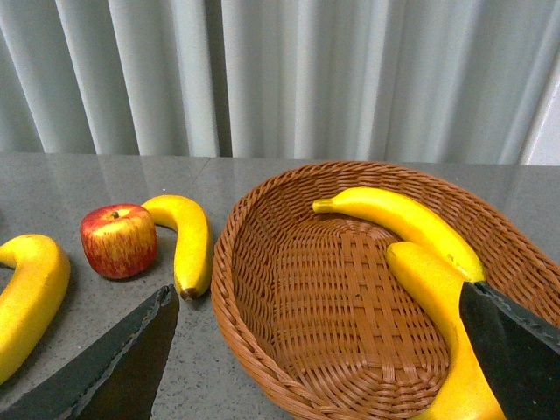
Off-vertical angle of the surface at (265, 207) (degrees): 18
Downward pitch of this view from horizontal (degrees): 29
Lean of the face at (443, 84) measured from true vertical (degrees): 2
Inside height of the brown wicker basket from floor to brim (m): 0.06
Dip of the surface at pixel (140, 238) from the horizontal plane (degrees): 74
